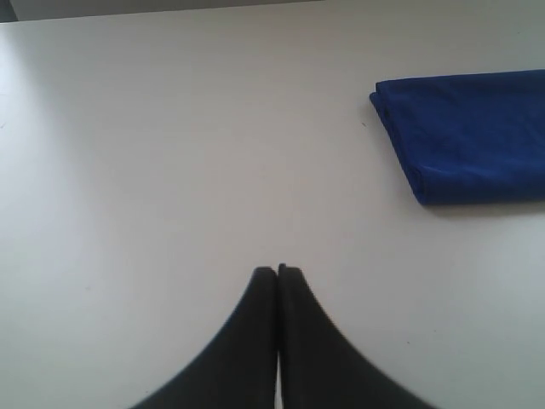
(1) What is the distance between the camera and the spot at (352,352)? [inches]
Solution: 3.0 inches
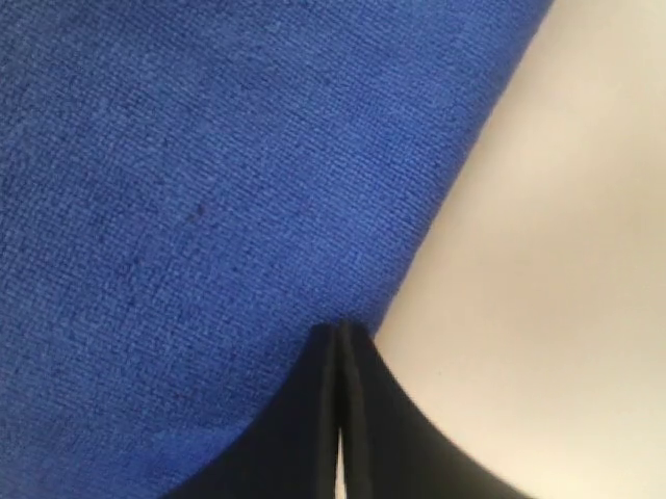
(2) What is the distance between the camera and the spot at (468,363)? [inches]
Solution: 5.5 inches
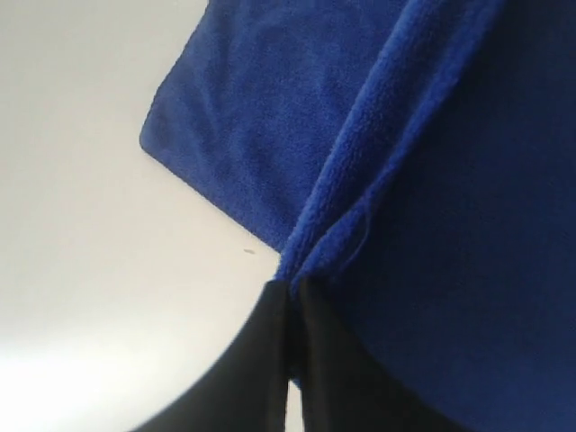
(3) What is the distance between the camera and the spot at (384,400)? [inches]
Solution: 2.6 inches
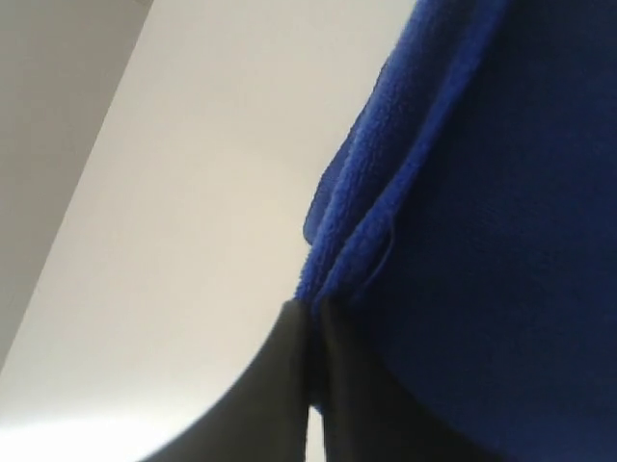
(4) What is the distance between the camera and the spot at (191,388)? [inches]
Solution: 11.1 inches
